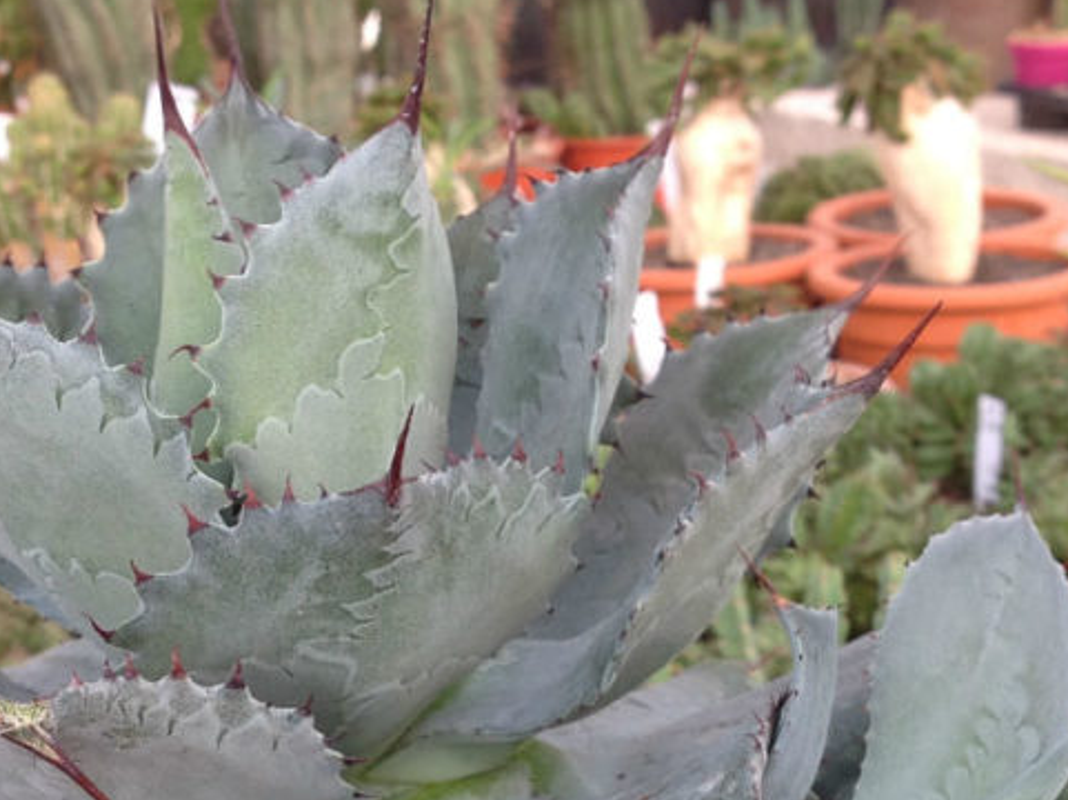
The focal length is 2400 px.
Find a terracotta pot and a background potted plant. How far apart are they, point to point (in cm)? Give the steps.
Terracotta pot: at (955, 303), depth ~ 155.3 cm
Background potted plant: at (935, 212), depth ~ 163.1 cm
Difference across the image ~ 7.2 cm
Depth difference = 163.1 - 155.3 = 7.8 cm
Distance = sqrt(difference across the image**2 + depth difference**2) = sqrt(7.2**2 + 7.8**2) = 10.6 cm
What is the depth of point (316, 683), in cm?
64.4
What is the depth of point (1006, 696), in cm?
66.2
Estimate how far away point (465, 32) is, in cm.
230.3
